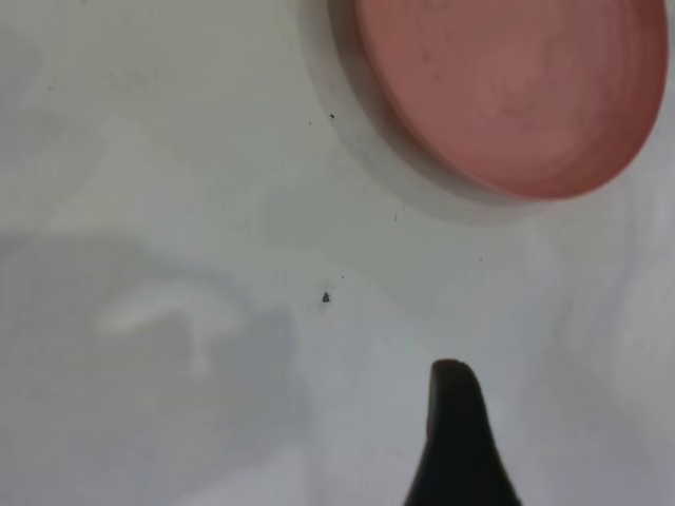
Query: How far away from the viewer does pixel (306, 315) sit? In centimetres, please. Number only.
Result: 30
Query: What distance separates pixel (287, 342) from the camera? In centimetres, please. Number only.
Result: 29
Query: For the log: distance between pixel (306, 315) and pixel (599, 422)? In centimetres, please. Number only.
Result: 20
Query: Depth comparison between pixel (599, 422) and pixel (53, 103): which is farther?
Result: pixel (599, 422)
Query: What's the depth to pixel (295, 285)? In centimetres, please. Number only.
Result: 30
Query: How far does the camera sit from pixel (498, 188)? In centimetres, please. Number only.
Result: 32
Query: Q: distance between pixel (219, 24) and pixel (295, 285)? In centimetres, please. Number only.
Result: 12
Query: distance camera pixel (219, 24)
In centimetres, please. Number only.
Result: 29
